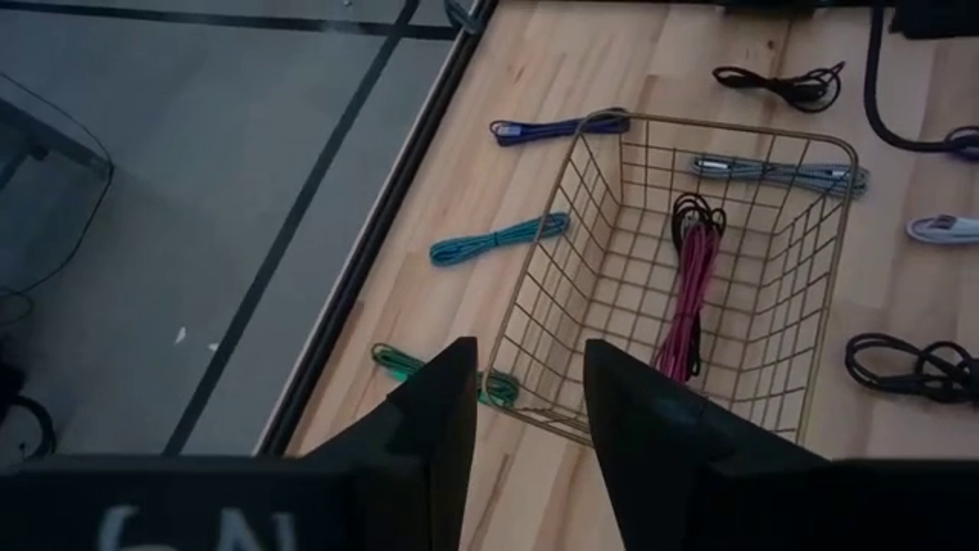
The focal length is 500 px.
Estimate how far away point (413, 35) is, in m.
2.033
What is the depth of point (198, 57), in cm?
247.1
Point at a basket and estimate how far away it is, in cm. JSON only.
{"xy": [597, 285], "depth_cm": 52.2}
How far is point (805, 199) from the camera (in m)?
0.490
